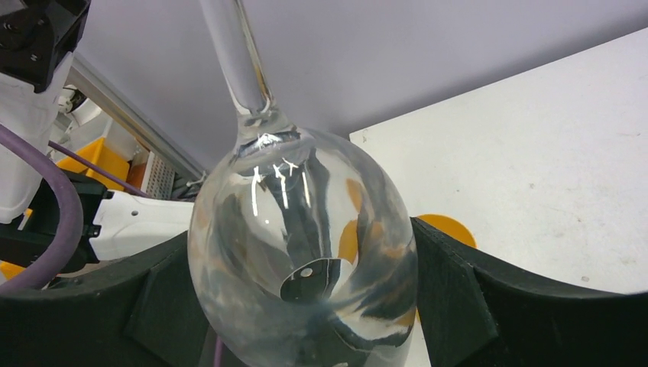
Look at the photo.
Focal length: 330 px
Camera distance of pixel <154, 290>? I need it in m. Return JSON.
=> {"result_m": 0.085}
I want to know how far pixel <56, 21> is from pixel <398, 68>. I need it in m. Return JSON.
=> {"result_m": 0.499}
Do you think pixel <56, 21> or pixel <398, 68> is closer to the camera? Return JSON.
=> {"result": "pixel <56, 21>"}
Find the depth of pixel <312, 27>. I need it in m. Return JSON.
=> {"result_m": 0.512}
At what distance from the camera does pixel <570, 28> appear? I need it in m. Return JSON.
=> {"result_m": 0.550}
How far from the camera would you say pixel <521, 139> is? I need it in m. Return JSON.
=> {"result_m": 0.513}
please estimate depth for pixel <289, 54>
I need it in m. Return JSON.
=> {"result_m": 0.544}
